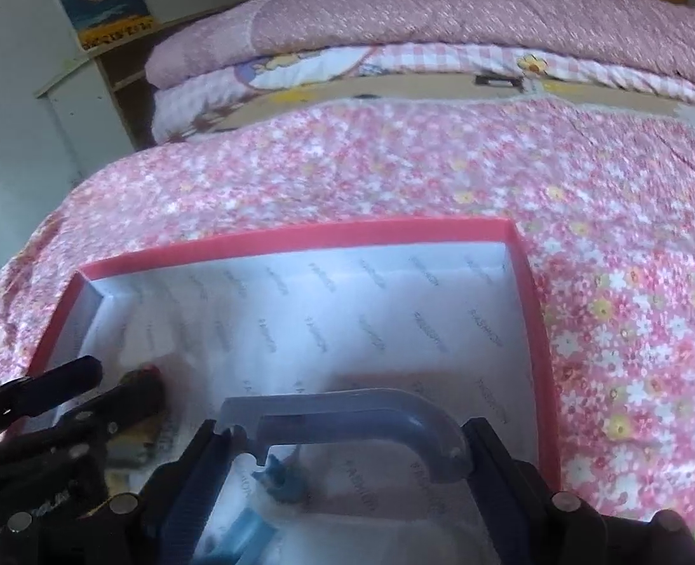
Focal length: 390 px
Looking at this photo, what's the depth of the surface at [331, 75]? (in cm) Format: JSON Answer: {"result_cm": 62.6}
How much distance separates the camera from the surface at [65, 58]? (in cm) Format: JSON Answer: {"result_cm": 108.8}
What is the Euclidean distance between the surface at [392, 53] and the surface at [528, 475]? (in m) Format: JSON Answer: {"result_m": 0.666}
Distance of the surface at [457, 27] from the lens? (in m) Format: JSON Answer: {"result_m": 0.511}
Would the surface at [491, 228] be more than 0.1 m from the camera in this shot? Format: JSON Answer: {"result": true}
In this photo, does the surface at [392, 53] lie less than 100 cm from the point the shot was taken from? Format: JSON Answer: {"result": true}
